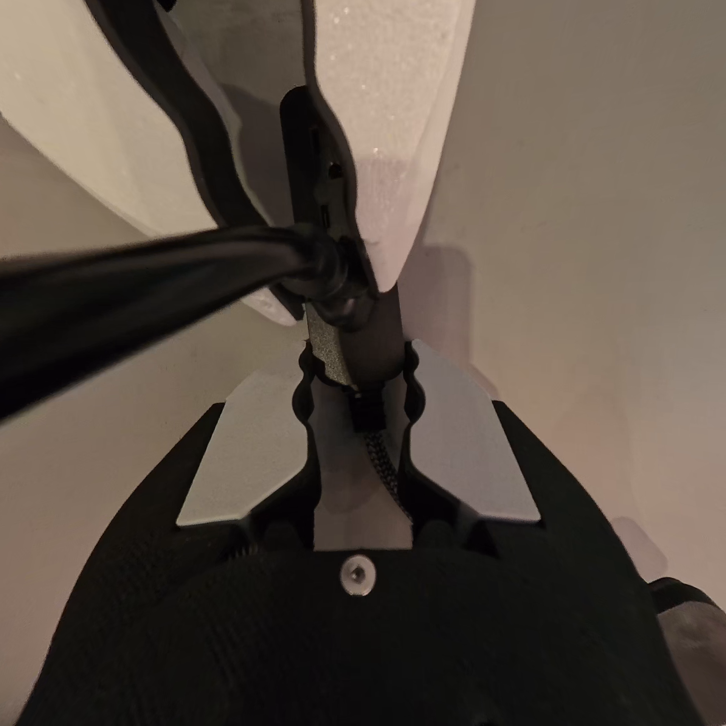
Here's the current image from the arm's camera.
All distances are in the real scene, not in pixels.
direct distance the spot at (452, 433)–the spot at (180, 354) = 136mm
depth reading for the spot at (379, 428) = 137mm
deeper of the spot at (452, 433) and the spot at (564, 435) = the spot at (564, 435)
viewer distance to the spot at (546, 345) = 146mm
